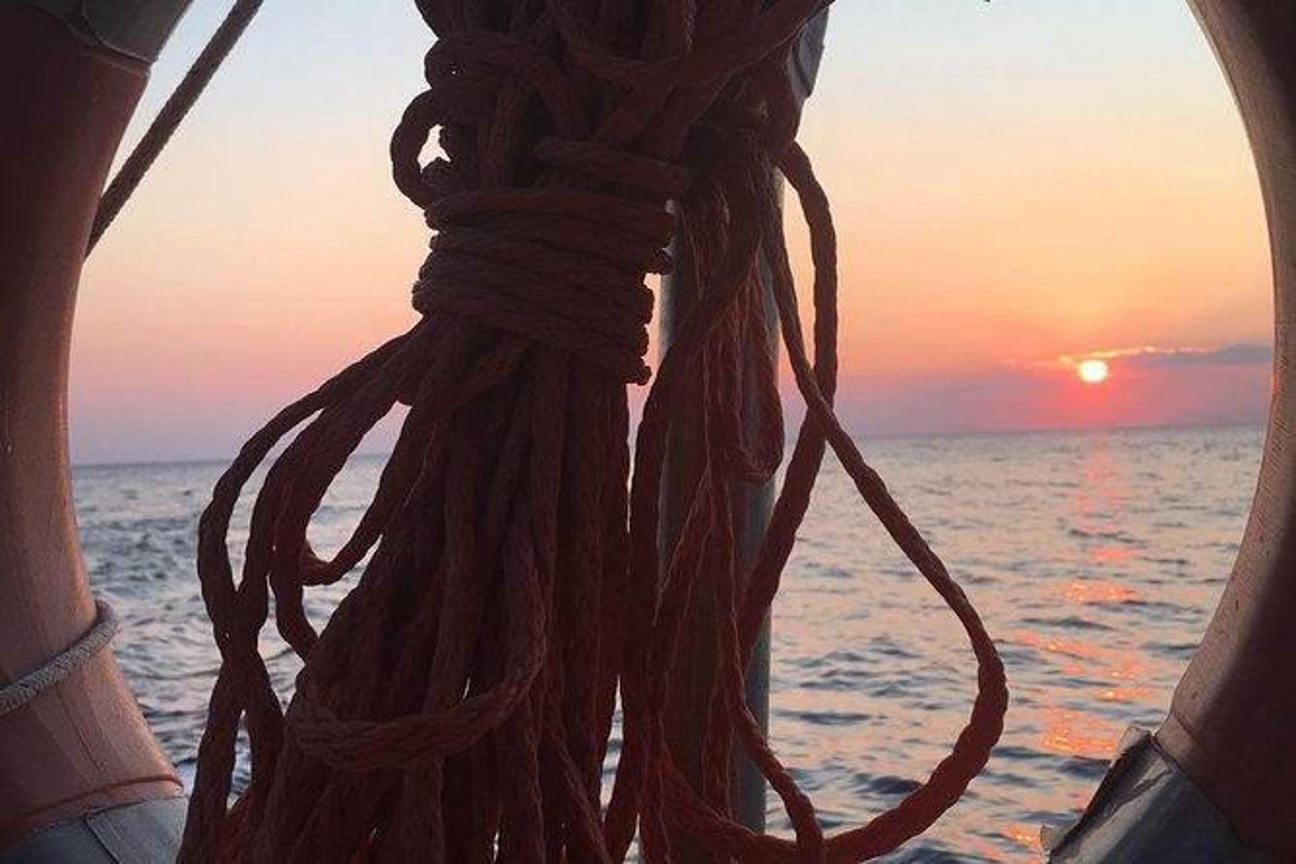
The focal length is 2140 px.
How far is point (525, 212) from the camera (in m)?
0.732
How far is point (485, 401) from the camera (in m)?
0.742
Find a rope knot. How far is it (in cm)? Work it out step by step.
Location: (555, 260)
Endpoints: (427, 258), (669, 260)
Size in pixels = √((669 - 427)² + (260 - 258)²) = 242 px
Physical size ≈ 8.3 cm
Distance = focal length × physical size / size in pixels = 2140 × 8.3 / 242 = 73.4 cm
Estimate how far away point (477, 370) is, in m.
0.728
